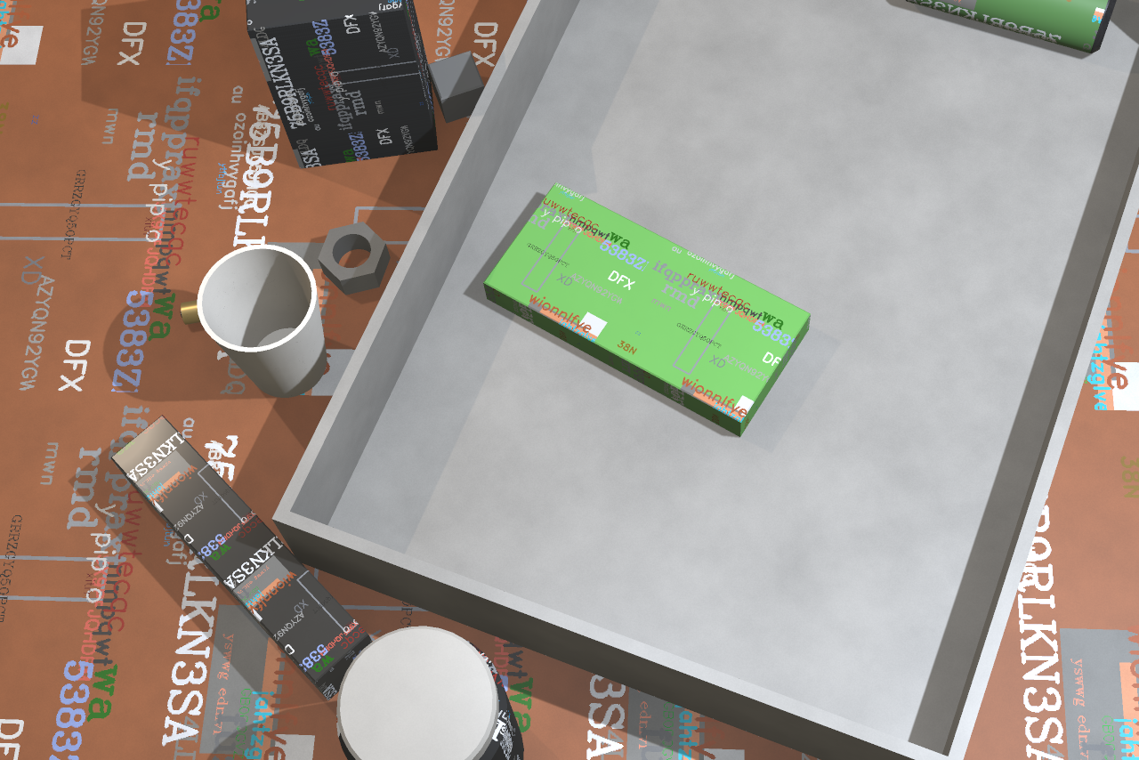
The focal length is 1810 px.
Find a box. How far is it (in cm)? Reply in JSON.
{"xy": [345, 76], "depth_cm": 111.7}
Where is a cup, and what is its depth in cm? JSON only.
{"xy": [263, 314], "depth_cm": 113.4}
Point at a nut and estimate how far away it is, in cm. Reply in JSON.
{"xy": [350, 242], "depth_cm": 116.9}
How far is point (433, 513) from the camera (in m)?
1.09
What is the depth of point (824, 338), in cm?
112.6
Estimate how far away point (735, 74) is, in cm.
121.2
